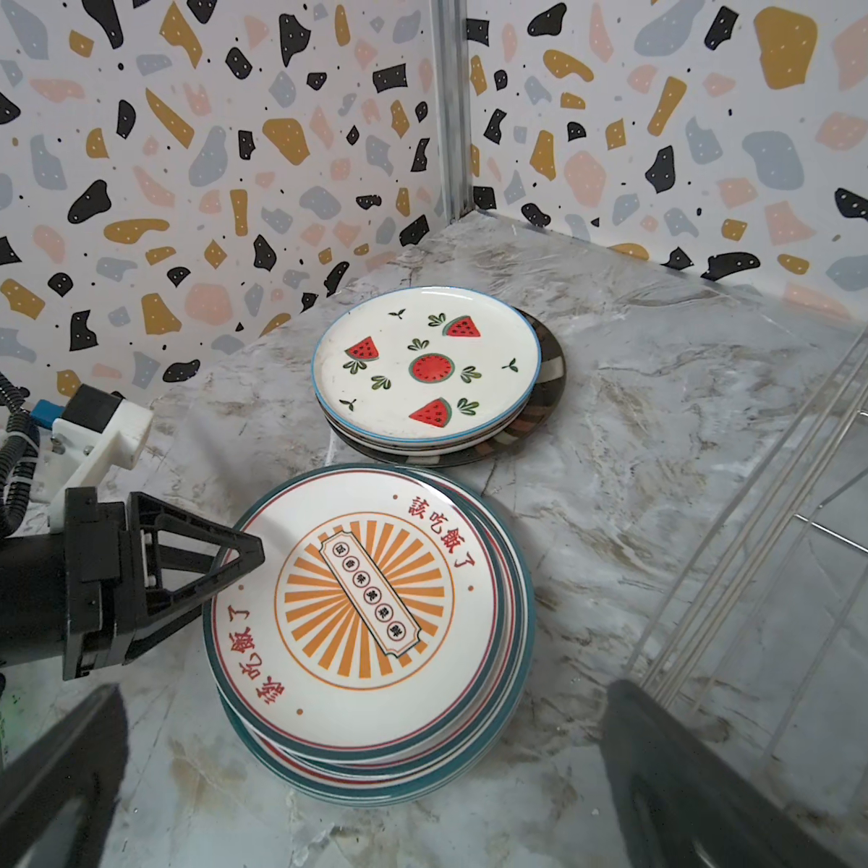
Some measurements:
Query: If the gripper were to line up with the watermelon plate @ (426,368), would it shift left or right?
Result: right
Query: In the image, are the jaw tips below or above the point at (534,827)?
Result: above
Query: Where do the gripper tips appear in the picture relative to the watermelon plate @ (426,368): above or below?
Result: below
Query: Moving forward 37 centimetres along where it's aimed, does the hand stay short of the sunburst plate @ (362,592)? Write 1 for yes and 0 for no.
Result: 0
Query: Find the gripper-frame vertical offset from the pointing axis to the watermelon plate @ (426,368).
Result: 0.063 metres down
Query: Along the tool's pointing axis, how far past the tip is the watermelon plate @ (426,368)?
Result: about 0.362 metres
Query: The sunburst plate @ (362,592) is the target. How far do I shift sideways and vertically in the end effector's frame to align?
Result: 0.005 metres left; 0.140 metres down
